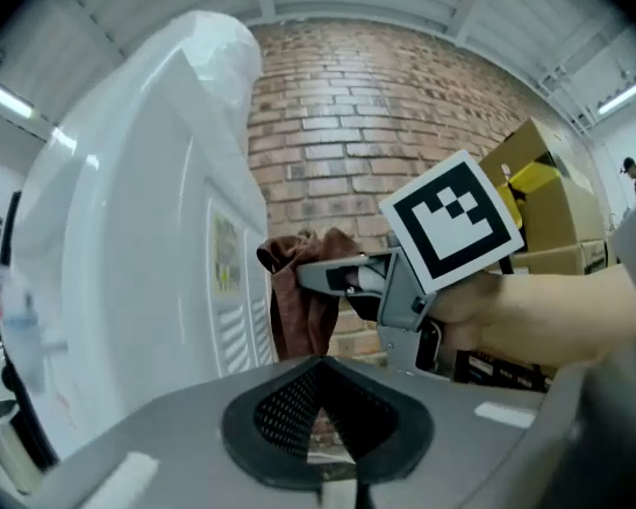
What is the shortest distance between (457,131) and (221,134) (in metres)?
0.83

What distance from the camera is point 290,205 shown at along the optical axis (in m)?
0.47

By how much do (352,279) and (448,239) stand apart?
0.08m

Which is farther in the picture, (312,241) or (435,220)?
(312,241)

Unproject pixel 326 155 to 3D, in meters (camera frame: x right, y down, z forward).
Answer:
(0.024, -0.298, 0.491)

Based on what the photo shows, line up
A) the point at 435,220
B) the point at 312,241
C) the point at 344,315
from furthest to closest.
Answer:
1. the point at 344,315
2. the point at 312,241
3. the point at 435,220

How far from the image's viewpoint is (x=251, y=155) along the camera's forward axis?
49.4 cm

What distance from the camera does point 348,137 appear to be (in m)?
0.50

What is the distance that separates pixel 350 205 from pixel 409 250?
0.39 m

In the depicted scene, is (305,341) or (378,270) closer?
(378,270)

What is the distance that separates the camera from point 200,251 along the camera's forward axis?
109 millimetres

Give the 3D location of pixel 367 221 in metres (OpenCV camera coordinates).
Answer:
(0.134, -0.090, 0.460)

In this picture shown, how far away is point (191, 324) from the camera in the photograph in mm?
87

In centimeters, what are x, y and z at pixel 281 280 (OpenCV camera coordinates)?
(-4.1, 2.9, 19.3)

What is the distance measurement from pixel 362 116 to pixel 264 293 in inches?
24.97

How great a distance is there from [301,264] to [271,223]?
0.30 meters

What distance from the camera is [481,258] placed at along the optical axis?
0.247 feet

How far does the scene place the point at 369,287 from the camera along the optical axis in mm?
139

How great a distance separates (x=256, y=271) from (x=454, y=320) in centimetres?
22.6

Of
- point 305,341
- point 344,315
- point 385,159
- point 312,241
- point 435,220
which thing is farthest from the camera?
point 385,159

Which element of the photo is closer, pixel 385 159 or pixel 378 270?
pixel 378 270

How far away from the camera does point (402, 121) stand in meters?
0.51

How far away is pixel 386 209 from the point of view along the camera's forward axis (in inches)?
4.18
